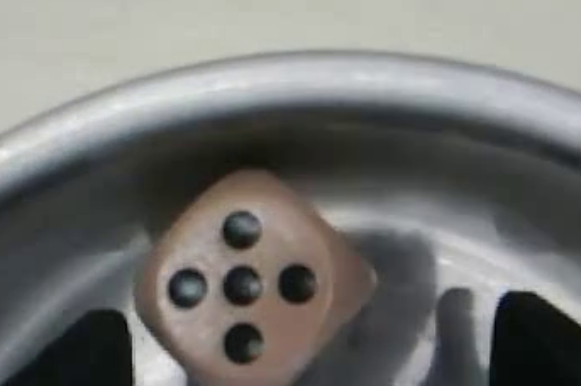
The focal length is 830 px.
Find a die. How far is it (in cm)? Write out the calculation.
Position in the image: (251, 281)
Endpoints: (180, 362), (316, 211)
Size in pixels = √((316 − 180)² + (362 − 211)²) = 203 px
Actual size ≈ 3.0 cm
Depth = focal length × actual size ÷ size in pixels = 830 × 3.0 ÷ 203 = 12.3 cm
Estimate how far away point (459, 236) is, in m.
0.147
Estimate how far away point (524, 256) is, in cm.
14.5
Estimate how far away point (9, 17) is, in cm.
16.2
